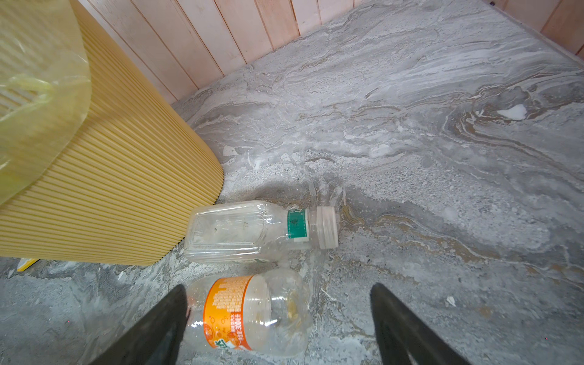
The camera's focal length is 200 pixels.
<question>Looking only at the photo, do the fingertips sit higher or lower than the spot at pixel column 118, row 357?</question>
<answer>The fingertips are higher in the photo.</answer>
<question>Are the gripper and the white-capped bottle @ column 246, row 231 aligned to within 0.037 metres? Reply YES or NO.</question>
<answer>NO</answer>
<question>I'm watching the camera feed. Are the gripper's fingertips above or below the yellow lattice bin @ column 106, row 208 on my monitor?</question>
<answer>The gripper's fingertips appear below the yellow lattice bin @ column 106, row 208 in the photo.</answer>
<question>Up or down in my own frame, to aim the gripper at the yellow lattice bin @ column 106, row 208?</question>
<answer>Move the gripper down.</answer>
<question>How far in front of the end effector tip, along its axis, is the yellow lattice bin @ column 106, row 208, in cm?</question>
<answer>The yellow lattice bin @ column 106, row 208 is 11.2 centimetres ahead.</answer>
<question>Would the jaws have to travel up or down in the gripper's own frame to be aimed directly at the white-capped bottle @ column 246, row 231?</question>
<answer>You'd move down.</answer>
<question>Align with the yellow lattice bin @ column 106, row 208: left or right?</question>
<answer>Pretty sure it's left.</answer>
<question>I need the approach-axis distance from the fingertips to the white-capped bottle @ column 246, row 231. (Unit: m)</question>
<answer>That'd be 0.103 metres.</answer>
